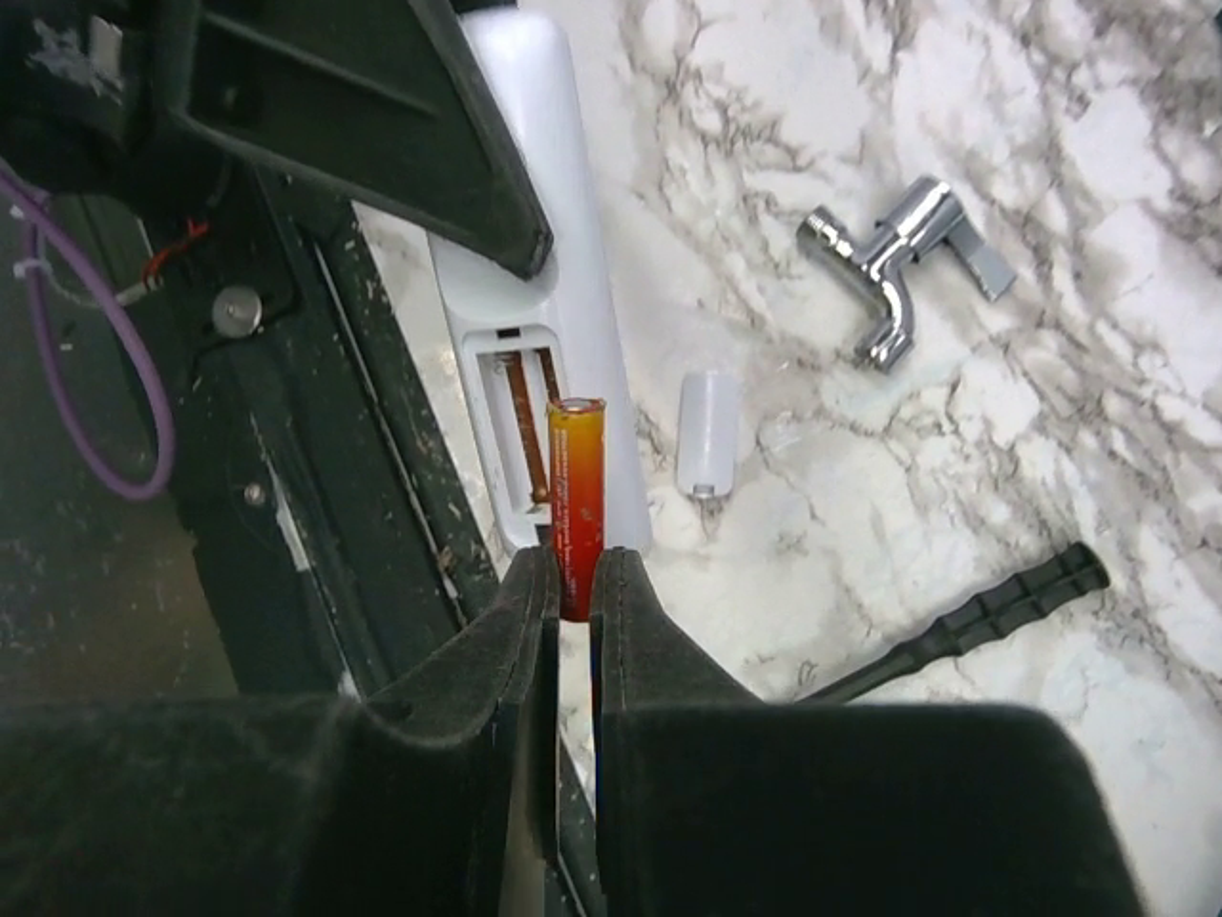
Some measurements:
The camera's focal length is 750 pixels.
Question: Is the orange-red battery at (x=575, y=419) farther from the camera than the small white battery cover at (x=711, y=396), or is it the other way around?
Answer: the small white battery cover

